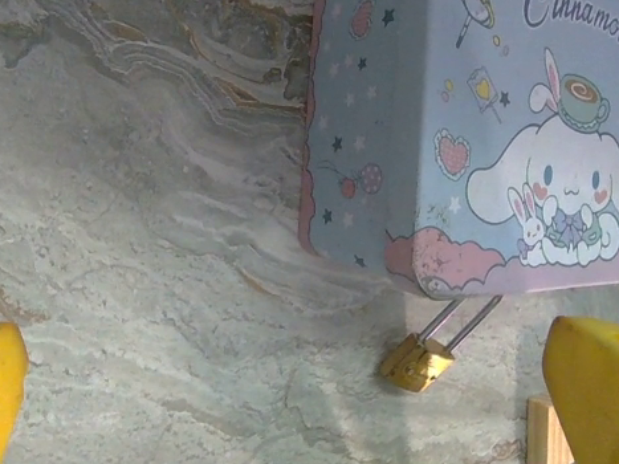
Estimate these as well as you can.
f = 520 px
Query: If we want the gripper closer to the pastel tin box at <493, 114>, do we nudge it right or left?
Result: right
Query: the spot where the brass padlock at <416, 363> is: what camera-relative move (left/right, up/down, forward/back) gets the pastel tin box at <493, 114> there?
Result: left by 1.2 cm; down by 11.5 cm; forward by 5.9 cm
